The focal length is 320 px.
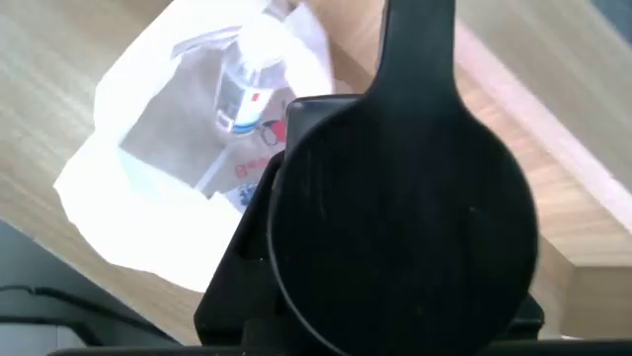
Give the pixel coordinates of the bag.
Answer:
[147, 178]

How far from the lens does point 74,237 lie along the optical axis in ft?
1.098

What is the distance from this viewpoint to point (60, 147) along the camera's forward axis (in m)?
0.332

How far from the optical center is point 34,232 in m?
0.319
